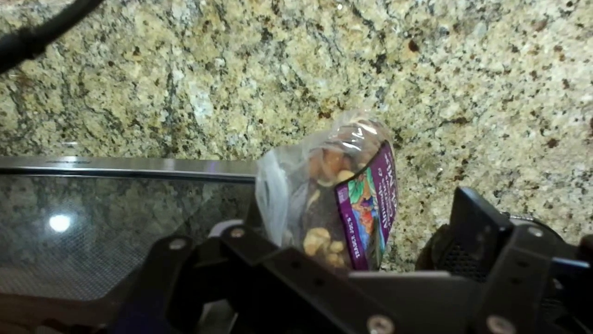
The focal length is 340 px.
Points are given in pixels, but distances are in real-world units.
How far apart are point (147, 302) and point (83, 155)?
0.368 metres

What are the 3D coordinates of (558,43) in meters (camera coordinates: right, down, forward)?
(0.223, -0.106, 0.292)

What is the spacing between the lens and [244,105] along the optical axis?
344 millimetres

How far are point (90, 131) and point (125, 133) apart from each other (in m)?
0.042

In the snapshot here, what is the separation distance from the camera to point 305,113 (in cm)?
33.8

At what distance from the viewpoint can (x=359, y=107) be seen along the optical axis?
1.080ft

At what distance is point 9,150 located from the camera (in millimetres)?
395

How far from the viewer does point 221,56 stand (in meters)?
0.334

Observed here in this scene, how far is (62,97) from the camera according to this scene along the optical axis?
369mm

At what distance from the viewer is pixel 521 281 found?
0.085 m

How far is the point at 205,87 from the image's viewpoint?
34.5 centimetres

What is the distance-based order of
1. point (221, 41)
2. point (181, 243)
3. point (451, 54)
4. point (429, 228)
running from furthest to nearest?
point (429, 228) > point (221, 41) > point (451, 54) > point (181, 243)

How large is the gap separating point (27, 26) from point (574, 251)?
477 millimetres

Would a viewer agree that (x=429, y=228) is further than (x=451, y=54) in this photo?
Yes

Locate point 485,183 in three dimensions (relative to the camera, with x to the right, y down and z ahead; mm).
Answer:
(183, 15, 333)

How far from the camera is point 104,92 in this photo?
0.361 meters

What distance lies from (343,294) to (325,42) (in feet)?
0.917

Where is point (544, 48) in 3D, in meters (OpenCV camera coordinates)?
(0.213, -0.103, 0.294)

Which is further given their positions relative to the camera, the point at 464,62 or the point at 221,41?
the point at 221,41

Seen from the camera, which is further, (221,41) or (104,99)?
(104,99)

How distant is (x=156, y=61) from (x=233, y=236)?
0.958 ft

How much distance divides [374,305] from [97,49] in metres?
0.385

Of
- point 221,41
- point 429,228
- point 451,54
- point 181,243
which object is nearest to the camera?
point 181,243
